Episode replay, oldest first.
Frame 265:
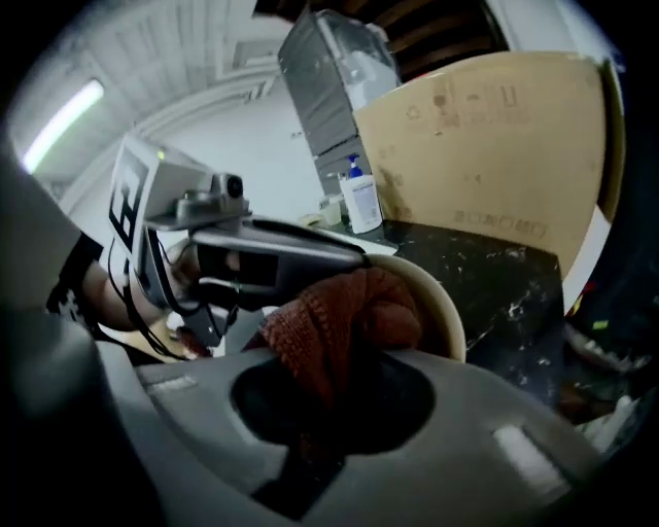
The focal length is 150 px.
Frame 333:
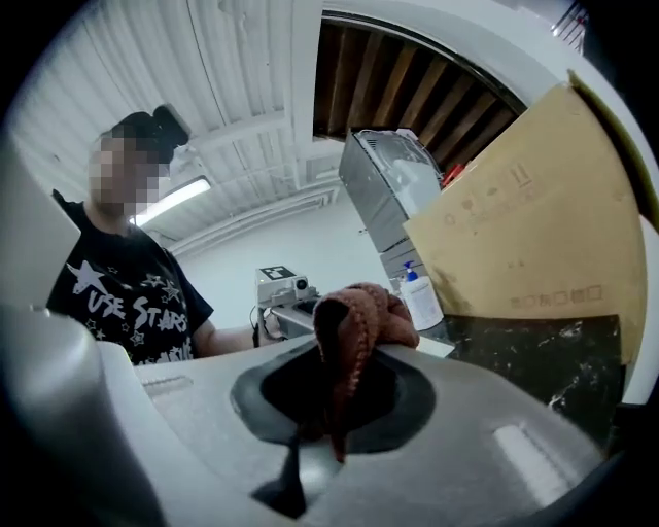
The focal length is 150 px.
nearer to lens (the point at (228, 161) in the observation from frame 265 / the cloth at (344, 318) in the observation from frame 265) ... the cloth at (344, 318) in the observation from frame 265
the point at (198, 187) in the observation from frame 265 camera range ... 80 millimeters
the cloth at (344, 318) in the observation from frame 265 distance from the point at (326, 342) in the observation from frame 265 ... 17 millimeters
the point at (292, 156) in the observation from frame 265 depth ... 2206 millimeters
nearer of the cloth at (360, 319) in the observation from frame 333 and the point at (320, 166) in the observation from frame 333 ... the cloth at (360, 319) in the observation from frame 333
